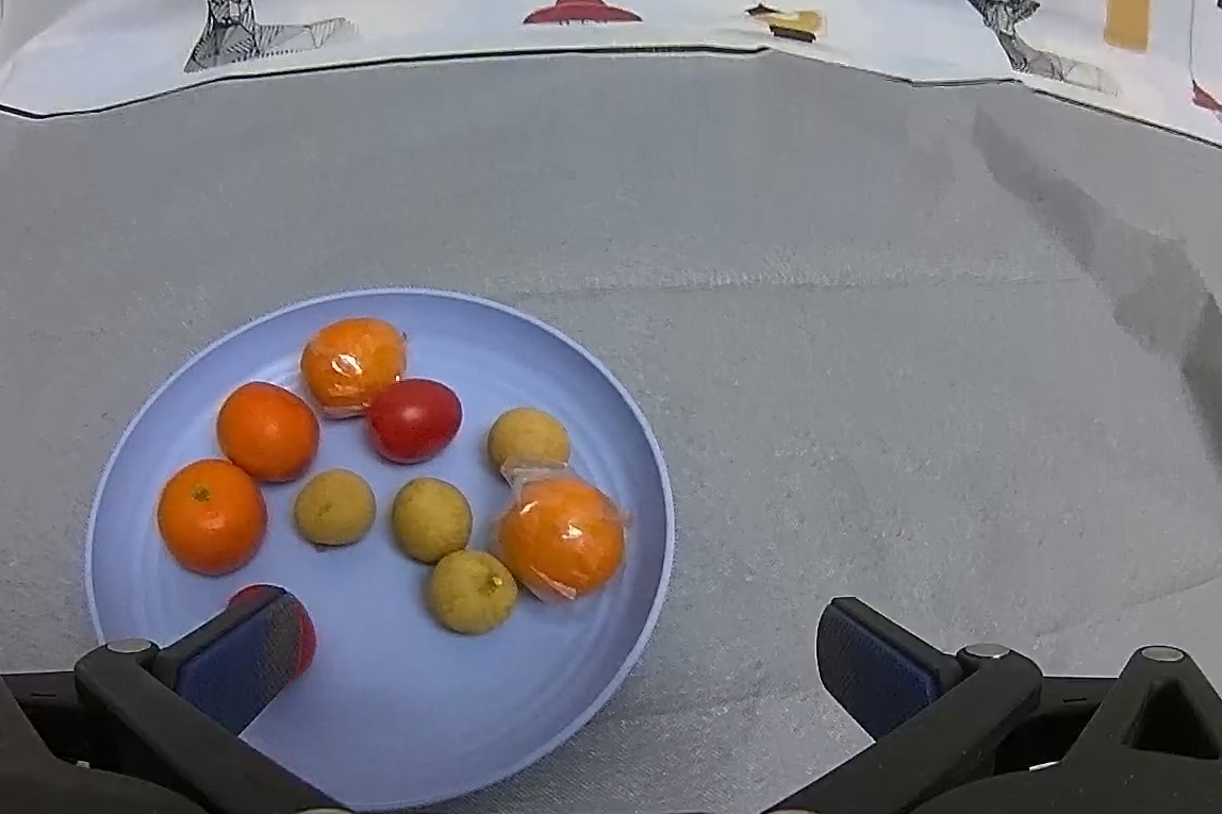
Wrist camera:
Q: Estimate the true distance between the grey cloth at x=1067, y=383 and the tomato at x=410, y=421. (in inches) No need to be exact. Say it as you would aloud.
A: Twelve inches
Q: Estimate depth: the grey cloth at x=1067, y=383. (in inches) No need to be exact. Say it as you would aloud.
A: Thirteen inches
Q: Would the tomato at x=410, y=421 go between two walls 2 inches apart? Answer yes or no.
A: Yes
